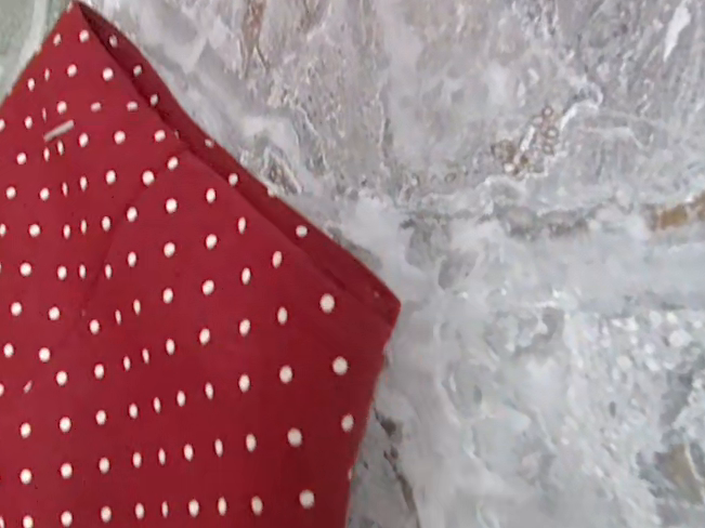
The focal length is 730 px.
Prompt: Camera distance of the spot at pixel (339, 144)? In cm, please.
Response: 20.8 cm.

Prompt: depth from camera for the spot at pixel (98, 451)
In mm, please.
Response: 200 mm.

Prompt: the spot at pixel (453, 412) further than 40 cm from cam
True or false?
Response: False.

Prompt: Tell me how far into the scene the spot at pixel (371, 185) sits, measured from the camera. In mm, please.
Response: 201 mm.

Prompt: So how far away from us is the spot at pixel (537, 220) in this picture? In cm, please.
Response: 17.8 cm.

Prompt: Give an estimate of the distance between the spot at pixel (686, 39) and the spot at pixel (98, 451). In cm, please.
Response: 17.7 cm.

